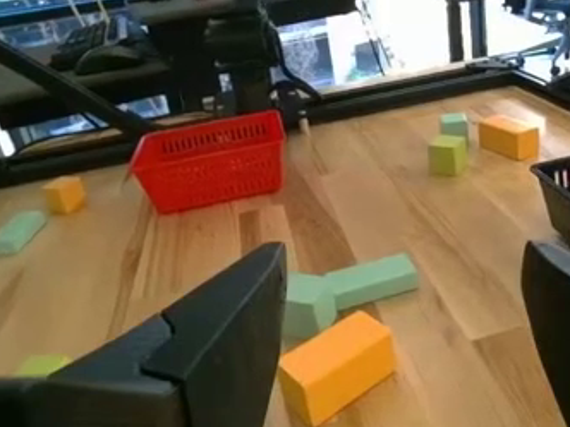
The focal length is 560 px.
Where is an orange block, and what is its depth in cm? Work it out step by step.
Pixel: (342, 362)
Endpoints: (286, 400), (389, 332)
Size in pixels = √((389 - 286)² + (400 - 332)²) = 123 px
Physical size ≈ 6.7 cm
Depth = focal length · physical size / size in pixels = 560 · 6.7 / 123 = 30.5 cm
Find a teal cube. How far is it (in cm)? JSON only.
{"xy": [308, 304], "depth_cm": 35.3}
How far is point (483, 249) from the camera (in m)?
0.434
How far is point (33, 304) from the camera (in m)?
0.441
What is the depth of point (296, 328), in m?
0.365
